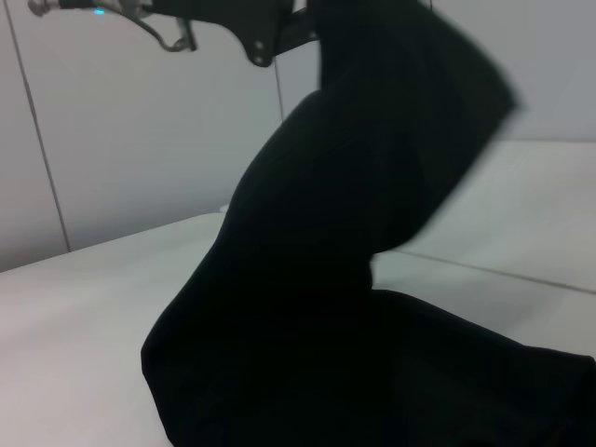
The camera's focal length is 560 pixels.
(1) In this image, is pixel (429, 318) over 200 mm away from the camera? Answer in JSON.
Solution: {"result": true}
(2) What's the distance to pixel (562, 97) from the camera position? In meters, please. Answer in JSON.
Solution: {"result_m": 1.026}
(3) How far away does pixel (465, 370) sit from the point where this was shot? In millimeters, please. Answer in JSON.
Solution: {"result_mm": 356}
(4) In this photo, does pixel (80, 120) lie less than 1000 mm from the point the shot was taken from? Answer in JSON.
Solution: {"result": true}
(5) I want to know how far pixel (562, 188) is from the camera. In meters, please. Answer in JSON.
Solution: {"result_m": 0.754}
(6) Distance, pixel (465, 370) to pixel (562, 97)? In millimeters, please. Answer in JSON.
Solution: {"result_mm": 828}
